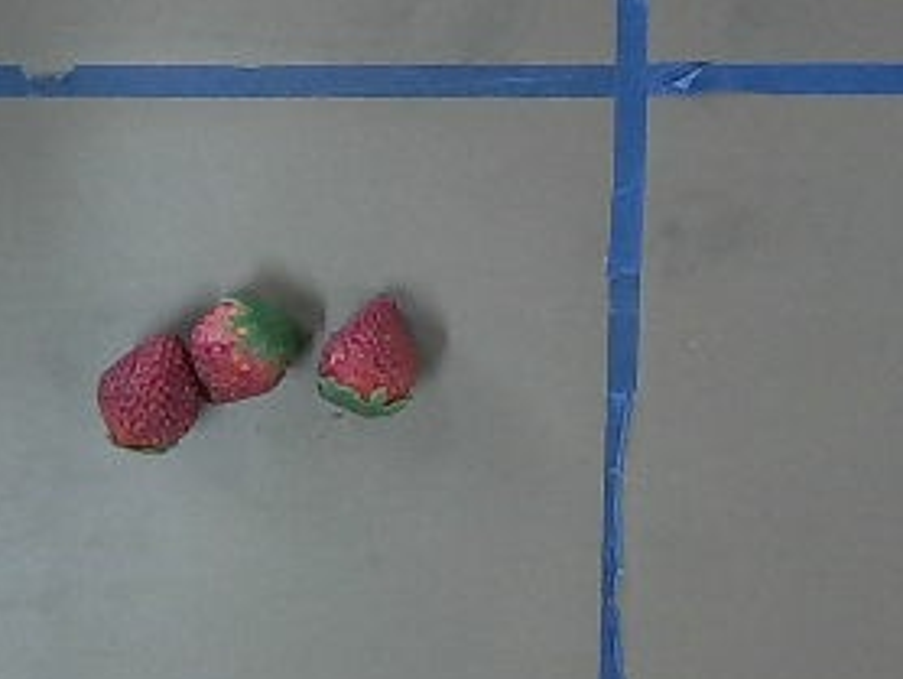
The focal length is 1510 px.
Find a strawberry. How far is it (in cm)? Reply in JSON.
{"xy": [368, 362], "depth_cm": 45.9}
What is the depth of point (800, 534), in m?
0.498
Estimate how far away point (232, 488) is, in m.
0.496
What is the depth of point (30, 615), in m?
0.502
